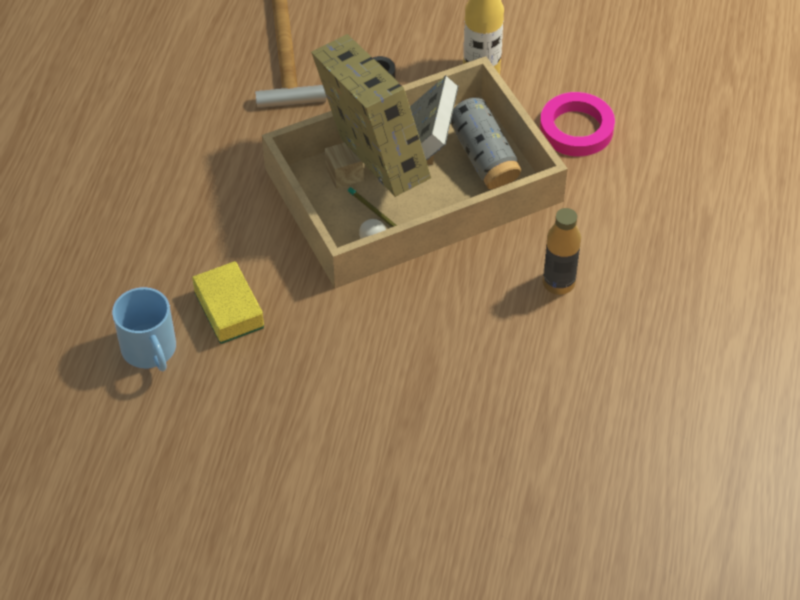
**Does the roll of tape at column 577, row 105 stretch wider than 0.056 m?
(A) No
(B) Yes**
(B)

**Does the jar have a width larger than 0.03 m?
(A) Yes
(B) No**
(A)

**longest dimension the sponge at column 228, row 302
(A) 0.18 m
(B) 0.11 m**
(B)

